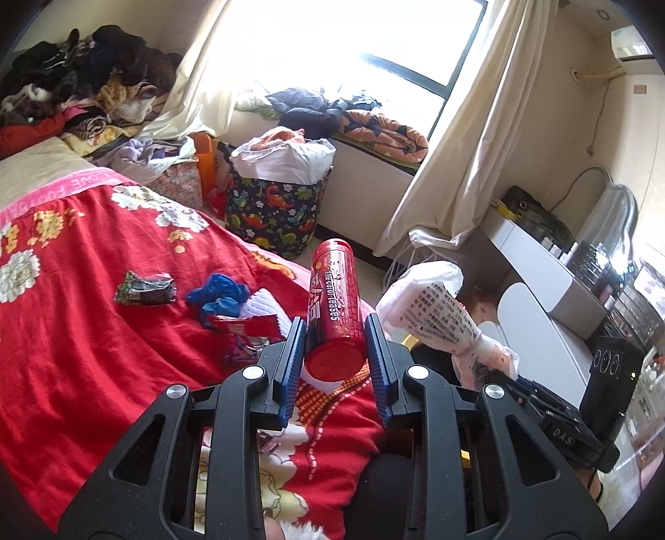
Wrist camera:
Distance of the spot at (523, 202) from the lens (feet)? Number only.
3.6
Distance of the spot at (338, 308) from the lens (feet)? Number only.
0.4
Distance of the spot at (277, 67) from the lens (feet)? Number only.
4.8
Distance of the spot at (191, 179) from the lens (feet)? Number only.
4.0
